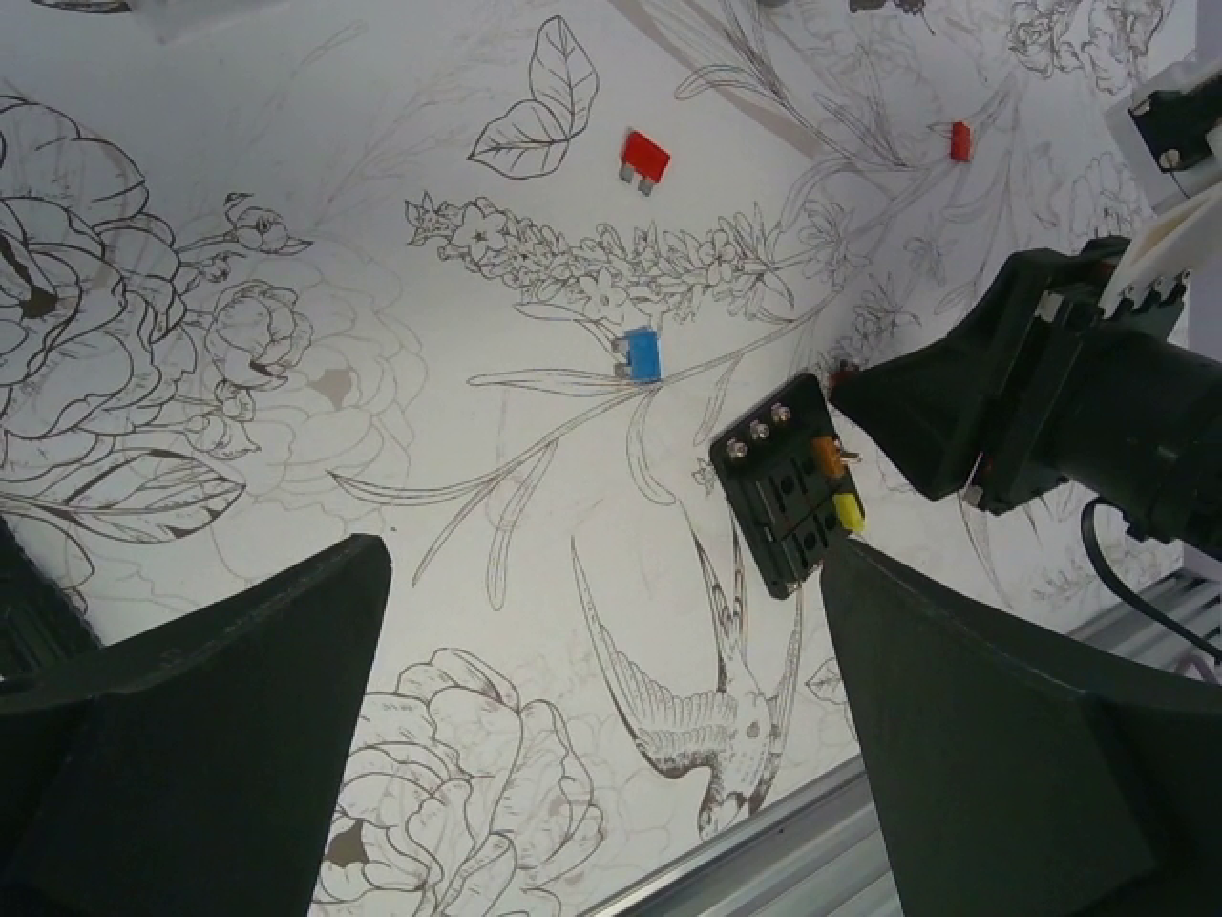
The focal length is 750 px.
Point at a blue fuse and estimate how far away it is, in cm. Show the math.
Location: (638, 344)
Edges: (637, 329), (637, 381)
Size in the image = 381 - 329 = 52 px
Physical size: about 2.0 cm
Depth = focal length * physical size / size in the image = 750 * 2.0 / 52 = 28.8 cm
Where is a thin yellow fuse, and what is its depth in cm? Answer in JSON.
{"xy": [850, 514], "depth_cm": 33.6}
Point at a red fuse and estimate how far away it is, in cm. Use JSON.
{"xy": [646, 161], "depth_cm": 29.0}
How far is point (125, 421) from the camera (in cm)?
20.6
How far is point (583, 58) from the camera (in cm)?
27.5
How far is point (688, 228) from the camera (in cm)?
30.8
